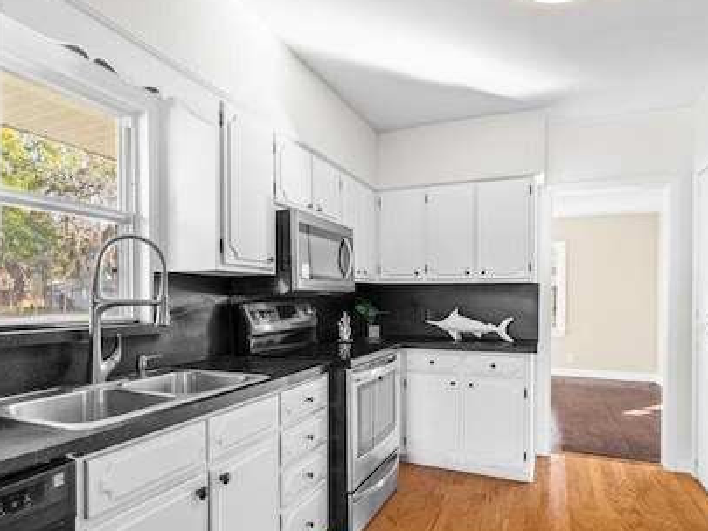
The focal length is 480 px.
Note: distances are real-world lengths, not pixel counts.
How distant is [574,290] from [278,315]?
5.71 meters

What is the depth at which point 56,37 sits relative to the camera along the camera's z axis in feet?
4.98

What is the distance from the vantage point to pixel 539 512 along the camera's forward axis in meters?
2.71

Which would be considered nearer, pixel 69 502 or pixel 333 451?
pixel 69 502

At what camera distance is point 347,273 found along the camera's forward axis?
9.89 feet

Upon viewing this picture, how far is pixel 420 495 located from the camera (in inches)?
115

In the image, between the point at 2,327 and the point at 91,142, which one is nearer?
the point at 2,327

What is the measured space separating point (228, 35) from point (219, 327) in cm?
136

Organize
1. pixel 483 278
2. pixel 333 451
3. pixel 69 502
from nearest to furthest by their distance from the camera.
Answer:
pixel 69 502, pixel 333 451, pixel 483 278

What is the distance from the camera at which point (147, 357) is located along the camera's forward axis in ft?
6.41

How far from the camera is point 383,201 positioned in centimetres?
399

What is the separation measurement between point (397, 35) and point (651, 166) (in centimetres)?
227

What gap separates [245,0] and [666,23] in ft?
6.81

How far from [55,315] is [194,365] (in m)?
0.60

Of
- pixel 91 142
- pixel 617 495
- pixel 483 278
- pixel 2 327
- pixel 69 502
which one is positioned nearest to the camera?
pixel 69 502

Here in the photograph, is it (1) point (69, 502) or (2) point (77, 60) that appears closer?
(1) point (69, 502)

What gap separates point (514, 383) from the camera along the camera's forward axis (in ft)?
10.5

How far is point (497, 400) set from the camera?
3.24 metres

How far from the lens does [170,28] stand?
1.93 meters

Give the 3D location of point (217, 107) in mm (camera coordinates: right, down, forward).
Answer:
(-602, -685, 2168)

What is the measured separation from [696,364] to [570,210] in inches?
147

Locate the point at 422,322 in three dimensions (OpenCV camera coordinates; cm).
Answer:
(56, 49, 402)

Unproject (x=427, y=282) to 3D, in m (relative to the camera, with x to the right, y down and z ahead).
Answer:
(0.57, 0.14, 3.81)
